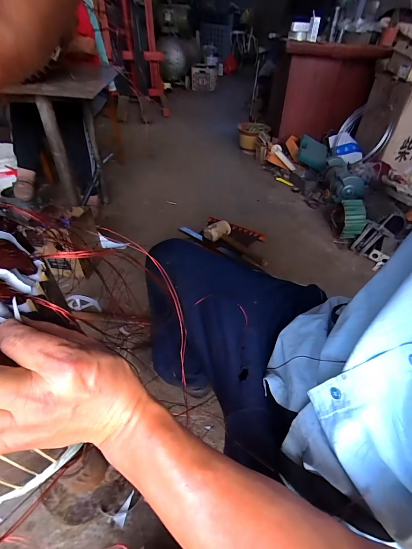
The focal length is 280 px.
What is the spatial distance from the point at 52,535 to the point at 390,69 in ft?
7.04

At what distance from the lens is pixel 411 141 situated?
4.746ft

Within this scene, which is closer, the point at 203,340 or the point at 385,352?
the point at 385,352

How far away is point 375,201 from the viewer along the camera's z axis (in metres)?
1.31

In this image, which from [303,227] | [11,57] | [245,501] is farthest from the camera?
[303,227]

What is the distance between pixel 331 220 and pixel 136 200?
42.75 inches

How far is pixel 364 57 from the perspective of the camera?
1.45 metres

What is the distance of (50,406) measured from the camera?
7.48 inches

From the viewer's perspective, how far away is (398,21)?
4.328 feet

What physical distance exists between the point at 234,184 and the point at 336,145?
2.331ft

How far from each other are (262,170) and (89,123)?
1.06 meters

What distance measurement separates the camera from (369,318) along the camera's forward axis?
0.903 feet

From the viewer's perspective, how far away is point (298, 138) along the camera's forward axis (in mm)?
1785

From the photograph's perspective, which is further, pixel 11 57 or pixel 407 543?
pixel 407 543

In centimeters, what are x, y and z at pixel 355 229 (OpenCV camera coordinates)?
(71.1, -21.3, 128.9)

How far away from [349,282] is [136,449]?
1205 millimetres

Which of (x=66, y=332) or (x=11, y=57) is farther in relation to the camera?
(x=66, y=332)

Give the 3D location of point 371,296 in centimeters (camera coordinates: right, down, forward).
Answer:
(17.4, 2.4, 28.0)

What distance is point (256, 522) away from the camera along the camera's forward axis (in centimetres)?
19.4

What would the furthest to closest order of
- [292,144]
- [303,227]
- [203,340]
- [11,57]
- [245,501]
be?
1. [292,144]
2. [303,227]
3. [203,340]
4. [245,501]
5. [11,57]

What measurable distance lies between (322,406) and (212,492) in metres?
0.14

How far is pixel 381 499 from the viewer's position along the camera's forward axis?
241mm

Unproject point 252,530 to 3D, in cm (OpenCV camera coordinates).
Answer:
(3.4, 18.5, 19.1)
